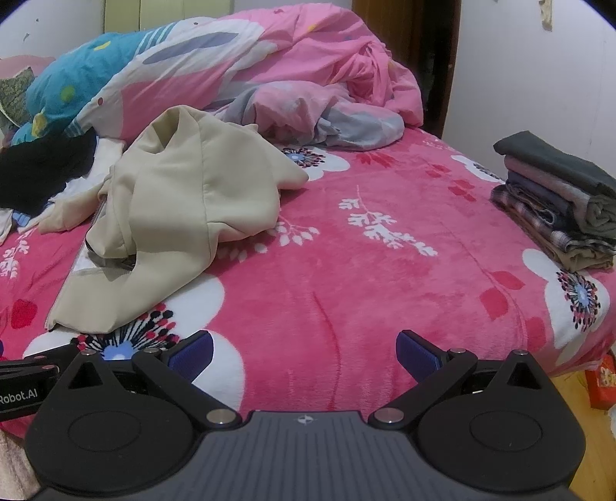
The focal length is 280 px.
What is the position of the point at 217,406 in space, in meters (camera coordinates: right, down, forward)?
(-0.021, 0.034, 0.060)

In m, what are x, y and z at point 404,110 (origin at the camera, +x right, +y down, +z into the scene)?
(0.367, -0.572, 0.919)

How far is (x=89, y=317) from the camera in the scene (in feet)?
0.73

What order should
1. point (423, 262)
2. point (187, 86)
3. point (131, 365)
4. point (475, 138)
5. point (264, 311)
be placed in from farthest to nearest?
point (475, 138), point (187, 86), point (423, 262), point (264, 311), point (131, 365)

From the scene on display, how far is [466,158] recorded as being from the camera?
2.476 feet

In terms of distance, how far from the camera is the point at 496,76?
1179mm

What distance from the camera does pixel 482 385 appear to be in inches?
2.87

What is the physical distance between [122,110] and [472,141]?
6.312 ft

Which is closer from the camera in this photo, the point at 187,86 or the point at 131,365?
the point at 131,365

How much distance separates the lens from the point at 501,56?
1.07 metres

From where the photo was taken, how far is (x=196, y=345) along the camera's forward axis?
111 mm

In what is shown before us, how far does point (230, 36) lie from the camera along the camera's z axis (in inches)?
22.37

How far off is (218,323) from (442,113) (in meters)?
2.28

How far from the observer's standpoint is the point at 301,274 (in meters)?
0.30

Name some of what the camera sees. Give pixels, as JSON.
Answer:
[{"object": "floor", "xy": [599, 452]}]

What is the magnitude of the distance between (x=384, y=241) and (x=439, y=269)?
0.08 m

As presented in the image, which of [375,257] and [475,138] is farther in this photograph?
[475,138]

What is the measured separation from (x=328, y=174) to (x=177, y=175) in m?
0.31
